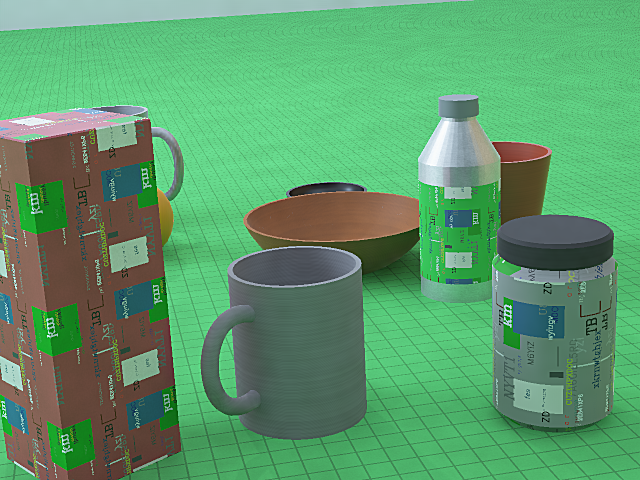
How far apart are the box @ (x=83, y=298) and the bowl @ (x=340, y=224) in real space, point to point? 45.8 centimetres.
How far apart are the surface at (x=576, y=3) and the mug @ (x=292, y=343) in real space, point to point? 317.2 centimetres.
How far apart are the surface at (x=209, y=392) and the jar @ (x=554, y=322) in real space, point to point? 19.0 centimetres.
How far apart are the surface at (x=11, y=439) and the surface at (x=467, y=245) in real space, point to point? 36.5 centimetres.
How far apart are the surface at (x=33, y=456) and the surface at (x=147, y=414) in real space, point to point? 6.5 centimetres.
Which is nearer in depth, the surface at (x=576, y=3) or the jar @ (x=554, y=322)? The jar @ (x=554, y=322).
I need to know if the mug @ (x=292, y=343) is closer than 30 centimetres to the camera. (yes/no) No.
